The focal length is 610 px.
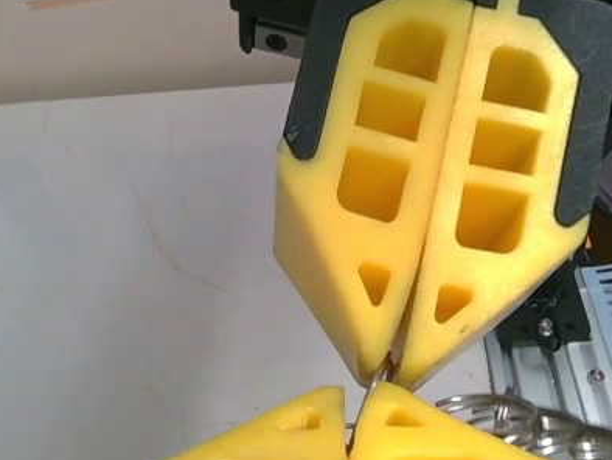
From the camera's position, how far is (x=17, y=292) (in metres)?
0.583

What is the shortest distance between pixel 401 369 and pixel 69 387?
47.1cm

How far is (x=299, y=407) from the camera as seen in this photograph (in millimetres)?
86

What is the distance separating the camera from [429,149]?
0.095 meters

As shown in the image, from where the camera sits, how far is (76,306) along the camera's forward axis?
0.561m

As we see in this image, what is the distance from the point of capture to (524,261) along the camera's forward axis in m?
0.093

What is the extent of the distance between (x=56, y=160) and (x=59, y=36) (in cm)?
17.2

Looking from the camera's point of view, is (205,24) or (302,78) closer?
(302,78)

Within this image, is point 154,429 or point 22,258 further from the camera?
point 22,258

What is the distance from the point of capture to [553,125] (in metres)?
0.095

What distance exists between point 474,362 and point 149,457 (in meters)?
0.250

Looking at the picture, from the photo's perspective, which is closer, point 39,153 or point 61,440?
point 61,440

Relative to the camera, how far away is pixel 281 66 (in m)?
0.771

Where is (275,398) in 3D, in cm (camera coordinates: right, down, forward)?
(-2.2, 12.7, 47.2)

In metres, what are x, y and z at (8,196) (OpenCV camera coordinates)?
(-0.324, -0.037, 0.681)

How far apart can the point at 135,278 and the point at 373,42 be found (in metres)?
0.510

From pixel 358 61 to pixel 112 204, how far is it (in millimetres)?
589

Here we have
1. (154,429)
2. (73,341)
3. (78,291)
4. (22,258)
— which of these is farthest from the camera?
(22,258)

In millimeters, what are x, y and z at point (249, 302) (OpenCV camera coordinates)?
(-48, 62, 537)

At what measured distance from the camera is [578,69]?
0.317 feet

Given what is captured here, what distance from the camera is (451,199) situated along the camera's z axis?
93mm

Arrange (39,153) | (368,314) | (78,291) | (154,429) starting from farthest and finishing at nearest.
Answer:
(39,153) > (78,291) > (154,429) > (368,314)
